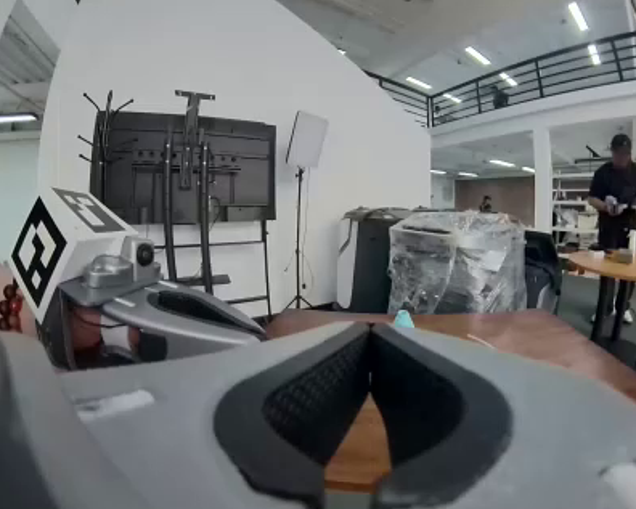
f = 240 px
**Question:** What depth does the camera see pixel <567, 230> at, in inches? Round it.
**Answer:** 92 inches

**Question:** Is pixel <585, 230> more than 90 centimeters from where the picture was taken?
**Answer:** yes

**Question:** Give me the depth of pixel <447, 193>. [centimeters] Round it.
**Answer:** 521 centimeters

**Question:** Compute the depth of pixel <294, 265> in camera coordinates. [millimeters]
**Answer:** 1910 millimeters

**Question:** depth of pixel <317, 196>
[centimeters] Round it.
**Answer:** 189 centimeters

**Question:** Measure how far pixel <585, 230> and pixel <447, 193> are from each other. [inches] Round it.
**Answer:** 134 inches

